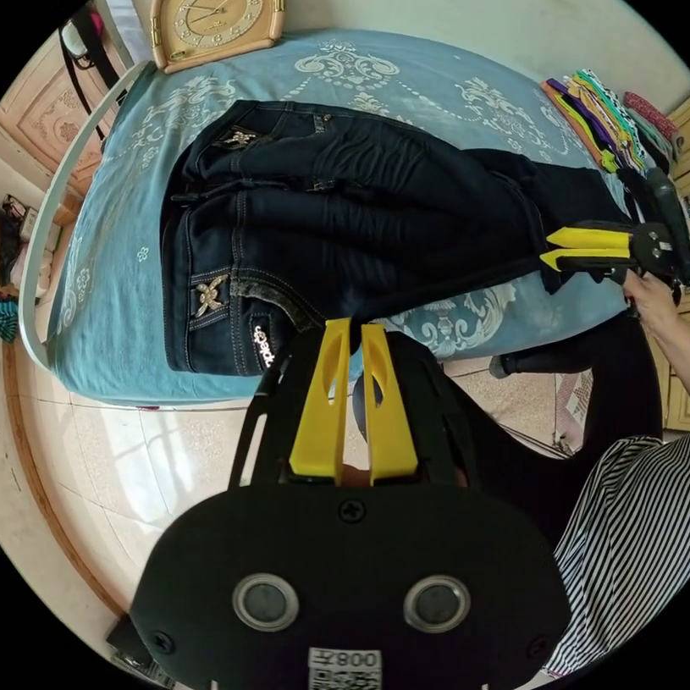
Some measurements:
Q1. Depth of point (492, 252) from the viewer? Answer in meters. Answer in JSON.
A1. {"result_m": 0.322}

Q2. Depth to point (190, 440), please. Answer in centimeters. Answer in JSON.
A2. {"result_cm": 99.4}

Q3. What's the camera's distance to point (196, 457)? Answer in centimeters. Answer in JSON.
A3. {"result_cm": 99.1}

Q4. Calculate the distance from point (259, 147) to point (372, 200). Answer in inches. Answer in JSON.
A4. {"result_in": 8.2}

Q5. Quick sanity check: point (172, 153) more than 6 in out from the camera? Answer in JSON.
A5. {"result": true}

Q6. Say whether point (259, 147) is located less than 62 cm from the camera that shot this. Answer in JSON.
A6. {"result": true}

